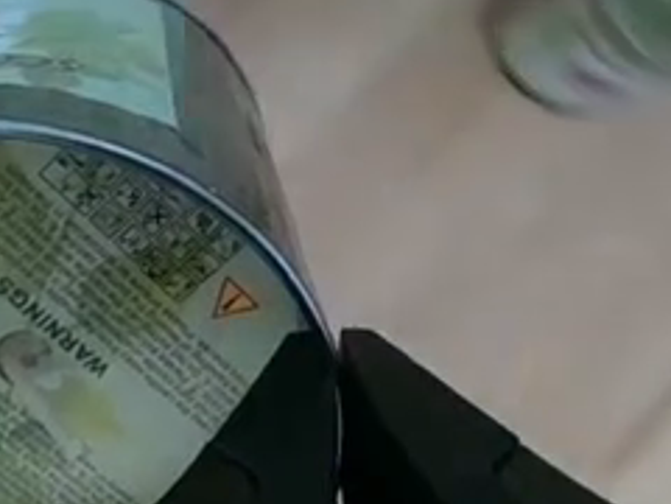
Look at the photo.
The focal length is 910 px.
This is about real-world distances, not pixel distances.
* **direct distance the point at [487, 357]–the point at [543, 82]:** 11.5cm
* **lens-to-point at [487, 357] distance:** 38.9cm
* **the point at [543, 82] depth from viewpoint:** 37.2cm
